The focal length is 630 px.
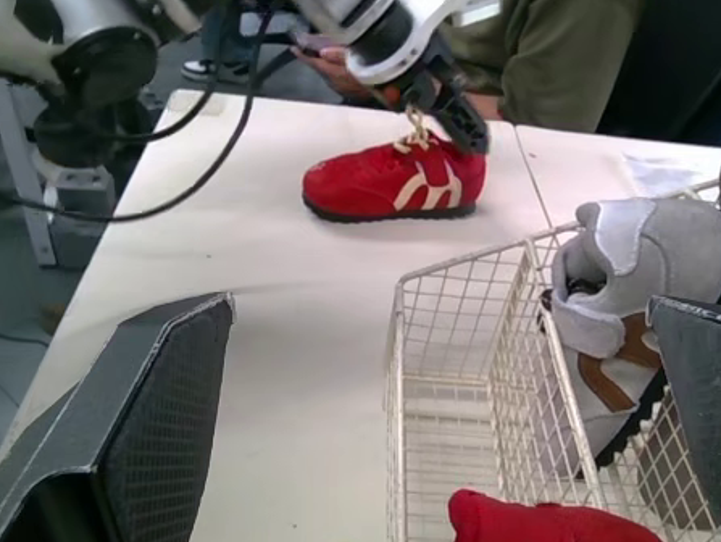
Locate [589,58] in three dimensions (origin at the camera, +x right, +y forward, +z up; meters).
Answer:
(0.315, 0.854, 0.291)

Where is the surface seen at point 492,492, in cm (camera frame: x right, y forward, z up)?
(7.1, 32.8, -11.9)

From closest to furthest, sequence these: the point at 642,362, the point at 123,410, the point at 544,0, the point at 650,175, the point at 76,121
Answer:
1. the point at 123,410
2. the point at 642,362
3. the point at 76,121
4. the point at 650,175
5. the point at 544,0

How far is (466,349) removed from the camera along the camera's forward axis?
0.411 meters

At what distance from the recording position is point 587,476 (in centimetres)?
22.9

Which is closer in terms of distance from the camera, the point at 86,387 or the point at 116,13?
the point at 86,387

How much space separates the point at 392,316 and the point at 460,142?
0.580 ft

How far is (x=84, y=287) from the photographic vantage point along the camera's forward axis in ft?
1.441

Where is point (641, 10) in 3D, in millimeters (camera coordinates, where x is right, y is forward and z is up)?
(405, 890, 376)

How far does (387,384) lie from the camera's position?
38.8 centimetres

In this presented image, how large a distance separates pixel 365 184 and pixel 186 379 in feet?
1.460

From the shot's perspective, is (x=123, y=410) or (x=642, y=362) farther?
(x=642, y=362)

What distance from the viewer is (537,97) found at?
88.1cm

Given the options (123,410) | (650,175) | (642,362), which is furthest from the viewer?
(650,175)

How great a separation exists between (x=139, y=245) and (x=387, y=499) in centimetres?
27.3

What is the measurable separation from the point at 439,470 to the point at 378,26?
25.7 cm

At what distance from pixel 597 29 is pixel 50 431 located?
0.920 metres

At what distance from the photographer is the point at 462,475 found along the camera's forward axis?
0.337m

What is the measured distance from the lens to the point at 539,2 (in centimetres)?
87.2

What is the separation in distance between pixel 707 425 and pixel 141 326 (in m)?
0.077

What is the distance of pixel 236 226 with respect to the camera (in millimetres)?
509

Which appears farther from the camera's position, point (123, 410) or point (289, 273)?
point (289, 273)

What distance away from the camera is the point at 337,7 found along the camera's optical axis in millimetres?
359
